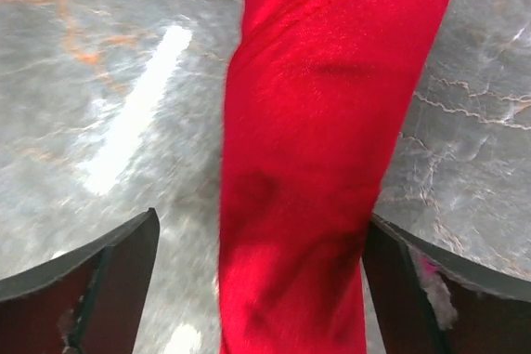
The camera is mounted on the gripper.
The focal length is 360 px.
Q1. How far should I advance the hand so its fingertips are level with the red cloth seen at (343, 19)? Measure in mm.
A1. 32 mm

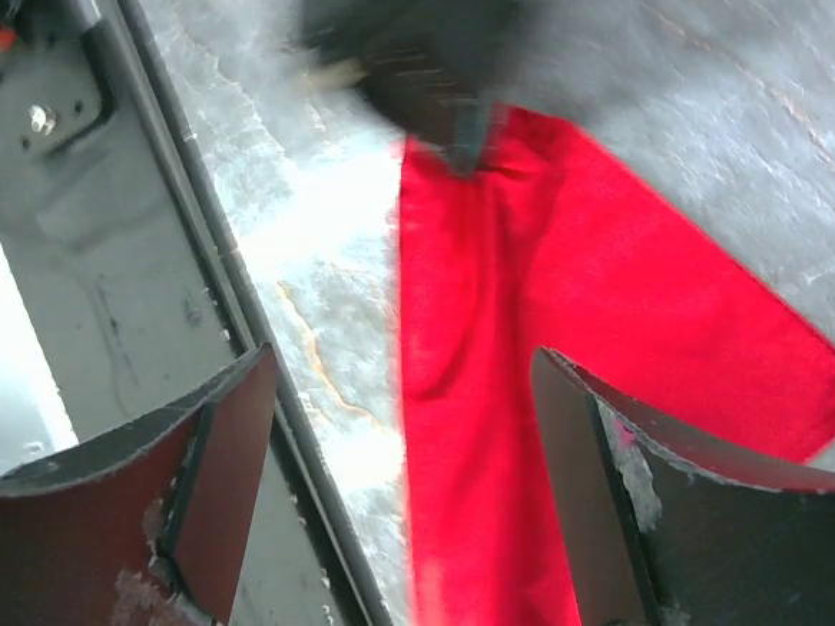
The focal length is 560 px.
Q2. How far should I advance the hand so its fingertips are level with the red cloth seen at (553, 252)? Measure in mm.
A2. 87 mm

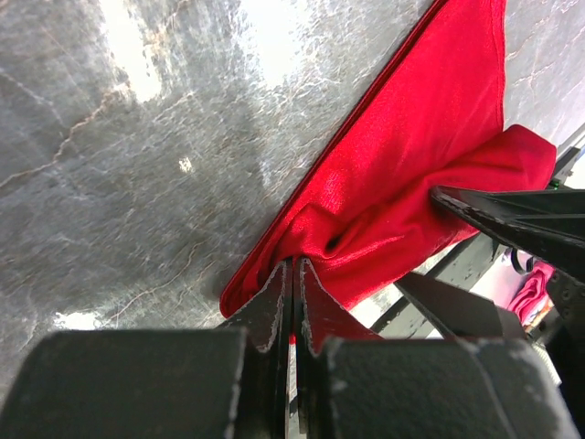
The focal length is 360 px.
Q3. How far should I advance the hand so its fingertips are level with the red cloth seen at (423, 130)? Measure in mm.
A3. 67 mm

